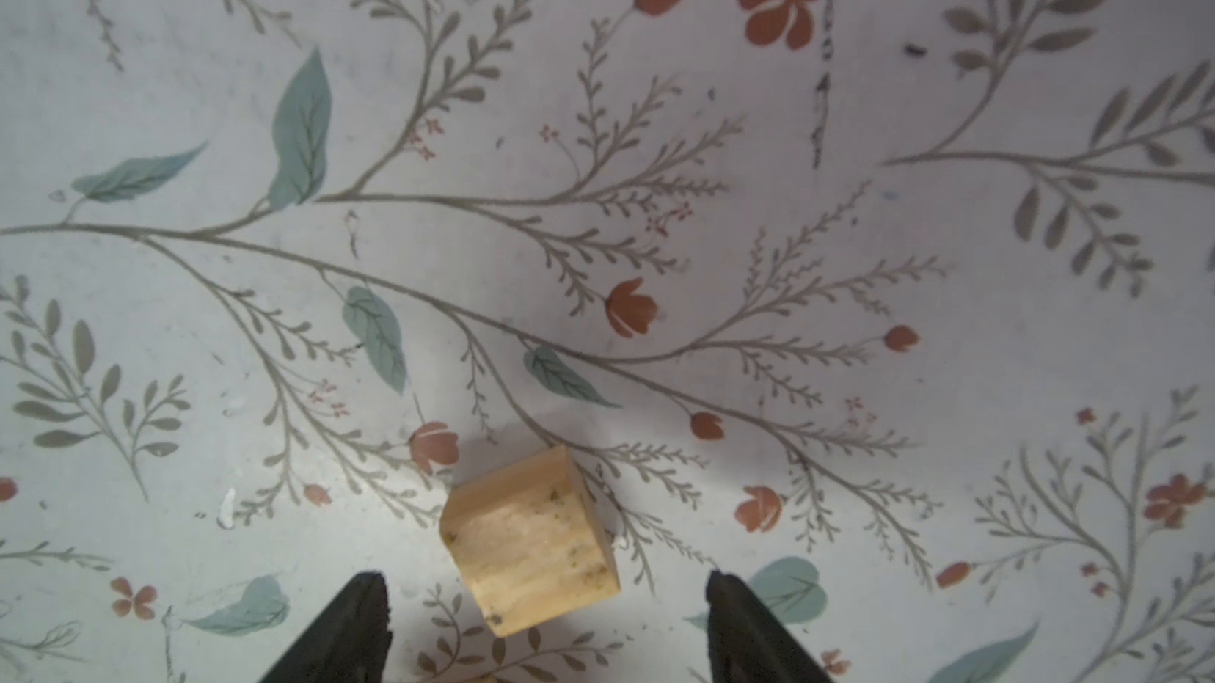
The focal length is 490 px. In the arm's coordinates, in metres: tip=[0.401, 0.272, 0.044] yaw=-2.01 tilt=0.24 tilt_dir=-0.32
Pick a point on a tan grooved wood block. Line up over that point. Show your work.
Tan grooved wood block: at (520, 528)
Going straight down, the gripper lands at: (544, 567)
Offset right in the picture ≈ -0.004 m
Offset up in the picture ≈ 0.009 m
Picture right, in the arm's axes = (cos(yaw), sin(yaw)) = (cos(-2.01), sin(-2.01)) = (-0.425, -0.905)
Picture up, in the arm's axes = (-sin(yaw), cos(yaw)) = (0.905, -0.425)
Move = offset right × picture right + offset up × picture up = -0.004 × (-0.425, -0.905) + 0.009 × (0.905, -0.425) = (0.010, 0.000) m
Target = tip + move = (0.401, 0.272) + (0.010, 0.000) = (0.411, 0.272) m
Distance to move = √(0.010² + 0.000²) = 0.010 m
Lined up to begin with (within 0.02 m)? 0.010 < 0.02, so yes
